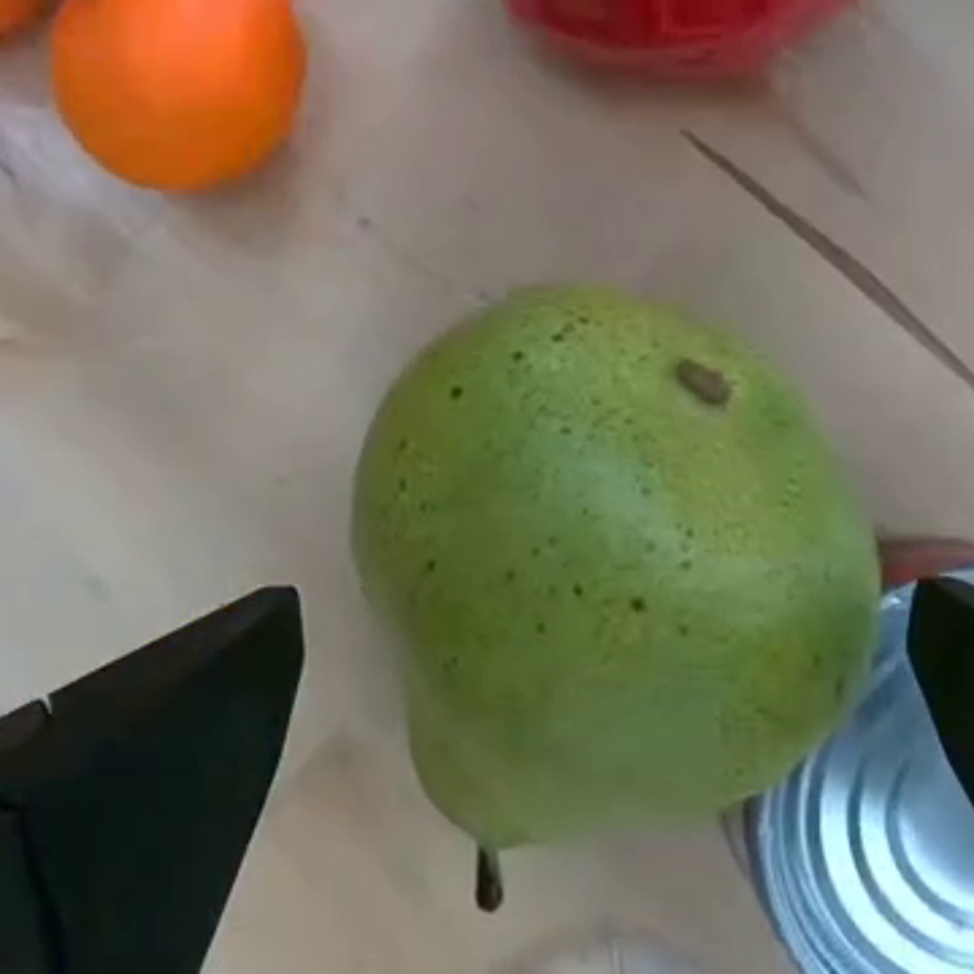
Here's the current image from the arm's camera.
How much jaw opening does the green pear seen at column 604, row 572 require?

about 6.5 centimeters

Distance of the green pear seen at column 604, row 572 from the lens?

about 10.2 centimeters

